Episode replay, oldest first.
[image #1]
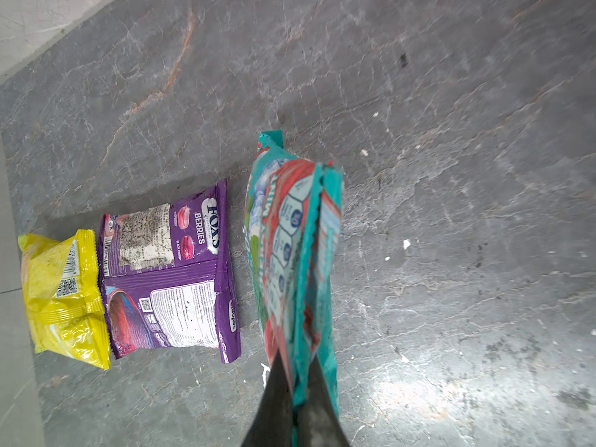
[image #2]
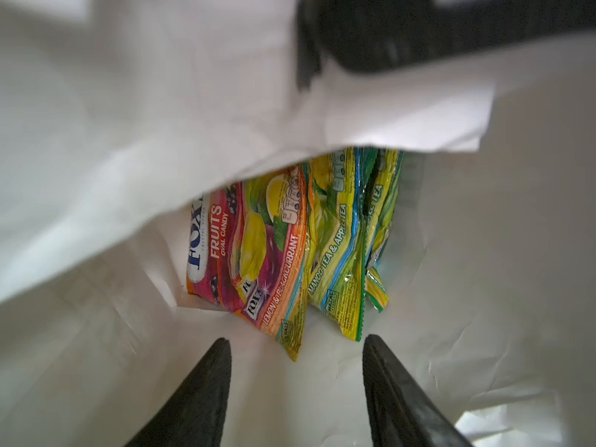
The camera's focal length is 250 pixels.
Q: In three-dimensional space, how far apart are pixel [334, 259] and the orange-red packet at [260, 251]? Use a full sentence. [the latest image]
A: Between pixel [334, 259] and the orange-red packet at [260, 251], the distance is 5.5cm.
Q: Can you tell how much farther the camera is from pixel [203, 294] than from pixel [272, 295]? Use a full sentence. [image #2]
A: The depth of pixel [203, 294] exceeds that of pixel [272, 295] by 4.7cm.
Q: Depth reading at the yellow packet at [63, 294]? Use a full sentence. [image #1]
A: Seen from the camera, the yellow packet at [63, 294] lies at a depth of 23.4cm.
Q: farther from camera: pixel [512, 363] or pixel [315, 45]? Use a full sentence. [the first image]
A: Of pixel [512, 363] and pixel [315, 45], the one sitting further away is pixel [315, 45].
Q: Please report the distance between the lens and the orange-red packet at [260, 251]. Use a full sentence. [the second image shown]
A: The orange-red packet at [260, 251] has a depth from the camera of 18.9cm.
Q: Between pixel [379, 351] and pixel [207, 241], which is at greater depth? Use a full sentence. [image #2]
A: Of pixel [379, 351] and pixel [207, 241], the more remote from the camera is pixel [207, 241].
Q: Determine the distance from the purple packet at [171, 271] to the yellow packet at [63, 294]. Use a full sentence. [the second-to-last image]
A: The direct distance between the purple packet at [171, 271] and the yellow packet at [63, 294] works out to 11.9cm.
